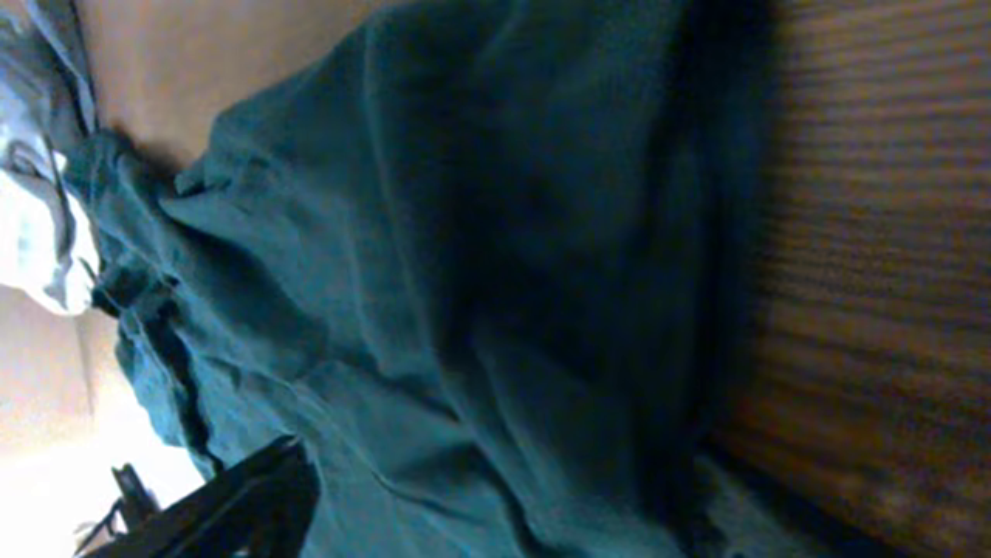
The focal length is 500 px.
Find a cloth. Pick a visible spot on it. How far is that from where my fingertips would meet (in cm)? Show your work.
Where the fingertips would meet: pixel (490, 462), depth ≈ 9.5 cm
Cloth: pixel (50, 258), depth ≈ 46.4 cm
Ahead = object depth − fingertip depth = 46.4 − 9.5 = 36.9 cm
Right of the fingertips ≈ -41.1 cm
Down from the fingertips ≈ -5.3 cm
Total distance = √(ahead² + right² + down²) = √(36.9² + (-41.1)² + (-5.3)²) = 55.5 cm
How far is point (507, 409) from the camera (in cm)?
10.0
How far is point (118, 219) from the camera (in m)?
0.317
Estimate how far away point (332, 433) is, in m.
0.200
